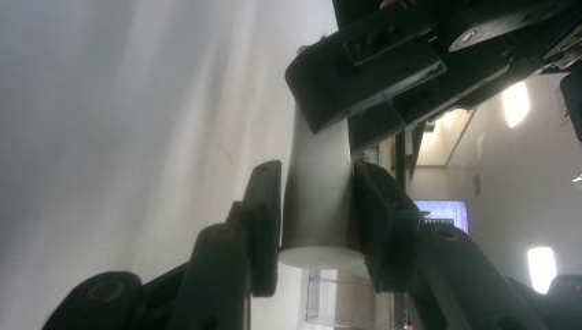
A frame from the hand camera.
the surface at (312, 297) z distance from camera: 0.31 m
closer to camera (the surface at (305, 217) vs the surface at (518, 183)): The surface at (305, 217)
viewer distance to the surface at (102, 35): 0.09 m
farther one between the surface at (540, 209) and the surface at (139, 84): The surface at (540, 209)
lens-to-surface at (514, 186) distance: 2.59 m
